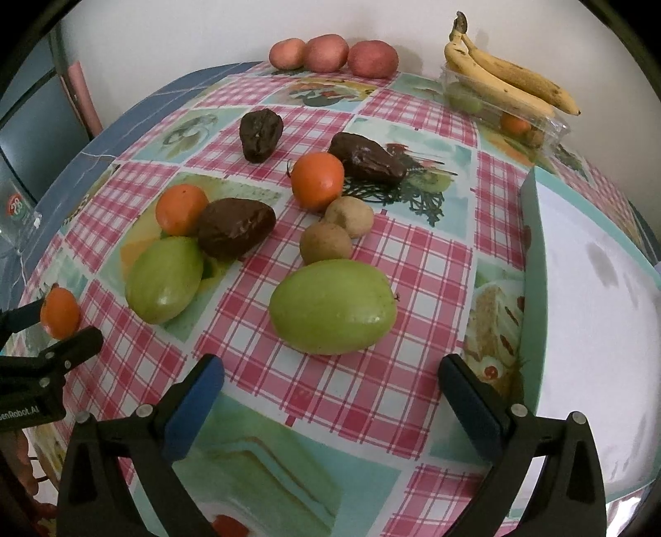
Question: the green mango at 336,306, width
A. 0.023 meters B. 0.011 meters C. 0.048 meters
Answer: C.

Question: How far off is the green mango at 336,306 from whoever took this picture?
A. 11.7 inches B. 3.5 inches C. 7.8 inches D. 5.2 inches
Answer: B.

